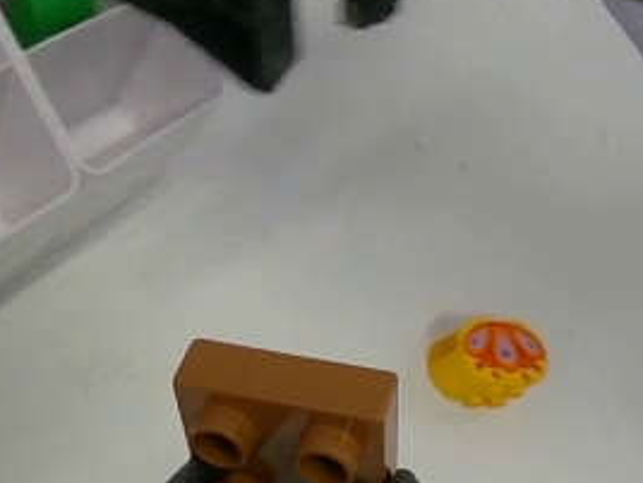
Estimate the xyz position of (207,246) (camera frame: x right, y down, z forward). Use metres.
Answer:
(-0.058, 0.003, 0.485)

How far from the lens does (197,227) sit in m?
0.488

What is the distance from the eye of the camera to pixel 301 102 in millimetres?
566

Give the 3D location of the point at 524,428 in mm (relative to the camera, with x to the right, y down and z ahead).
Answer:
(118, 109, 536)

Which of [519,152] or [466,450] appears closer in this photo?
[466,450]

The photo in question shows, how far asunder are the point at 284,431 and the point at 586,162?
1.931 ft

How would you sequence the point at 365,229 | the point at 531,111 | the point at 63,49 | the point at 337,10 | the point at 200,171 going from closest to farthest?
the point at 63,49, the point at 200,171, the point at 365,229, the point at 337,10, the point at 531,111

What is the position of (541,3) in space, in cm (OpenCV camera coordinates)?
(16.8, -17.9, 74.4)

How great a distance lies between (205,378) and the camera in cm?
13.5

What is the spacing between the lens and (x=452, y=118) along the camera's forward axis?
0.629 metres

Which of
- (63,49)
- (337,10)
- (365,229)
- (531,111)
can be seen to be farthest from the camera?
(531,111)

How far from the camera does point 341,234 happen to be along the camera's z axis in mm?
534

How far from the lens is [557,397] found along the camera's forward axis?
1.844ft

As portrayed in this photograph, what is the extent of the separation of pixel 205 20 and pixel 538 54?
0.456 meters

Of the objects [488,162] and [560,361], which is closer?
[560,361]

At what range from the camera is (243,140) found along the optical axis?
531 millimetres

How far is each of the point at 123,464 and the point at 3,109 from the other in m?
0.157

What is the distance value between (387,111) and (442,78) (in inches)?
2.52

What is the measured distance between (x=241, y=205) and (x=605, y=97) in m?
0.354

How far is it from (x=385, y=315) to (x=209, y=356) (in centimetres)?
38.8

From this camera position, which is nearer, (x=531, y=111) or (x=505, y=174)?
(x=505, y=174)

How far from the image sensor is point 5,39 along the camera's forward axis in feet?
1.195

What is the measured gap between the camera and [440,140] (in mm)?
612
